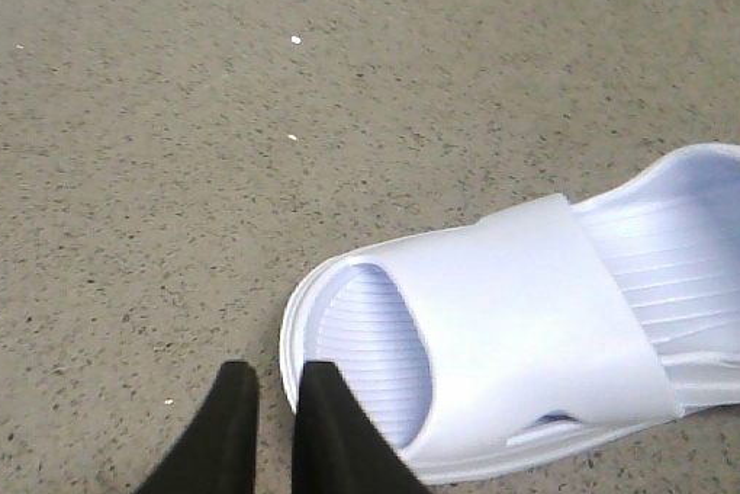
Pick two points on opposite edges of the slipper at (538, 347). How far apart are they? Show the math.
True span ~ 9.4 cm
Edge pixels: (497, 212), (571, 454)
Span in the image = sqrt((571 - 497)**2 + (454 - 212)**2) = 253 px
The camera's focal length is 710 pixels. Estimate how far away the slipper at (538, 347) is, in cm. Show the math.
Distance from the camera = focal length * true span / span in the image = 710 * 9.4 / 253 = 26.4 cm
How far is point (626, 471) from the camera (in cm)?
27.7
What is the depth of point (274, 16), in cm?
42.9
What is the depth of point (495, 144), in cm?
37.6
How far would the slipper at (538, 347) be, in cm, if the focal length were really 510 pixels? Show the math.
Distance from the camera = focal length * true span / span in the image = 510 * 9.4 / 253 = 18.9 cm
